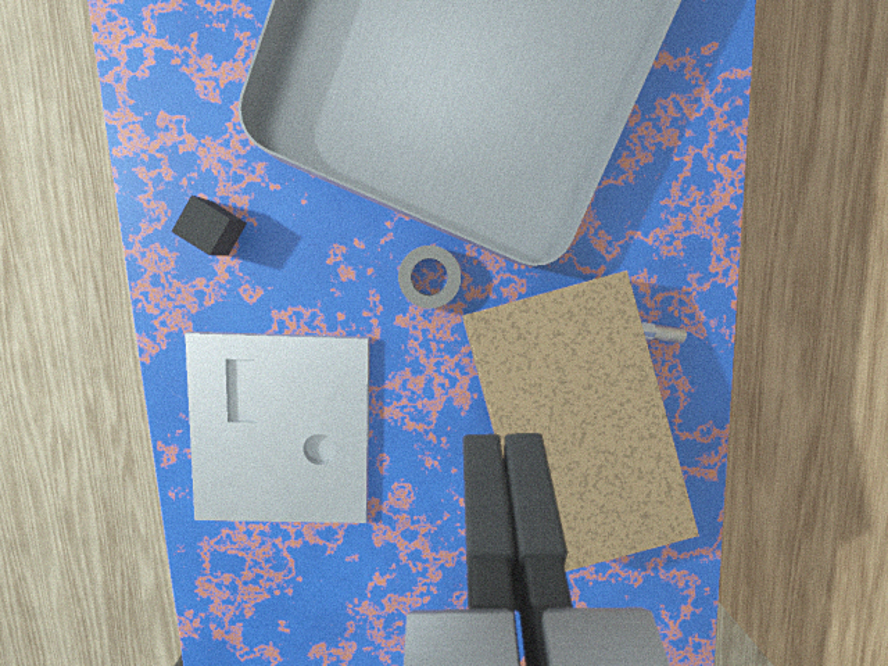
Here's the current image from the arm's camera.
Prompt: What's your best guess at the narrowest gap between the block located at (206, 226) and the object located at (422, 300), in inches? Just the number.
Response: 5.4

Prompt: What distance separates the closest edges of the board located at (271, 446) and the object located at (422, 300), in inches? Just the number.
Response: 2.0

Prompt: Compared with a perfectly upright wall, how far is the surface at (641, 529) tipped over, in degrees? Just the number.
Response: 82

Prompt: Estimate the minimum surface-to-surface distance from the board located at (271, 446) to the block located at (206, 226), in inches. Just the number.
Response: 2.7

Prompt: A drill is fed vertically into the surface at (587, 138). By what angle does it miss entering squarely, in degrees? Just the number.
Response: 0

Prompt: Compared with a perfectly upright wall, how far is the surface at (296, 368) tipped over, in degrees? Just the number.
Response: 90

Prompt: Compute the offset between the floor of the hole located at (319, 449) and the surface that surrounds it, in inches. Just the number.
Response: 0.3

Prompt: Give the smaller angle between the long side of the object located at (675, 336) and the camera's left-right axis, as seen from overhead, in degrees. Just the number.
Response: 8

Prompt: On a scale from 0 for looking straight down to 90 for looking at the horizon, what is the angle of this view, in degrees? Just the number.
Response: 9

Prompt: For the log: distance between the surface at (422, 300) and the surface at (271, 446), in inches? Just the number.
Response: 7.6

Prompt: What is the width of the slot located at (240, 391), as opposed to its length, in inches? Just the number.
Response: 1.0

